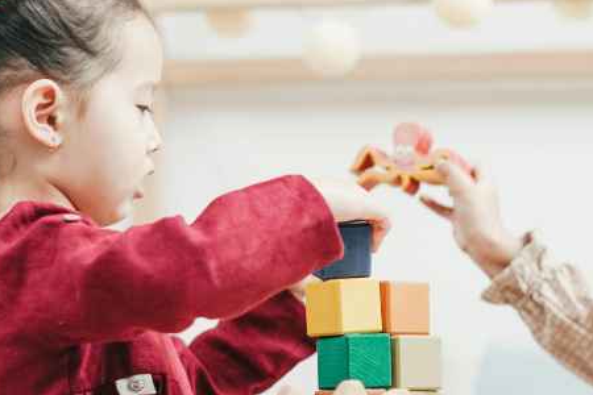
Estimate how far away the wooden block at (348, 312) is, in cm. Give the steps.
Endpoints: (305, 308), (382, 308)
Actual size ≈ 4.7 cm
Size in pixels = 382 − 305 = 77 px
Focal length ≈ 1520 px
Depth = focal length × actual size / size in pixels = 1520 × 4.7 / 77 = 92.8 cm
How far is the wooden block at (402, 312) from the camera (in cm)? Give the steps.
Endpoints: (405, 282), (405, 335)
Actual size ≈ 3.3 cm
Size in pixels = 335 − 282 = 53 px
Depth = focal length × actual size / size in pixels = 1520 × 3.3 / 53 = 94.6 cm
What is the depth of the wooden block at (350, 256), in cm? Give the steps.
Endpoints: (344, 222), (344, 279)
Actual size ≈ 3.6 cm
Size in pixels = 279 − 222 = 57 px
Depth = focal length × actual size / size in pixels = 1520 × 3.6 / 57 = 96.0 cm
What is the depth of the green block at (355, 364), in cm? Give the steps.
Endpoints: (316, 361), (393, 361)
Actual size ≈ 4.6 cm
Size in pixels = 393 − 316 = 77 px
Depth = focal length × actual size / size in pixels = 1520 × 4.6 / 77 = 90.8 cm
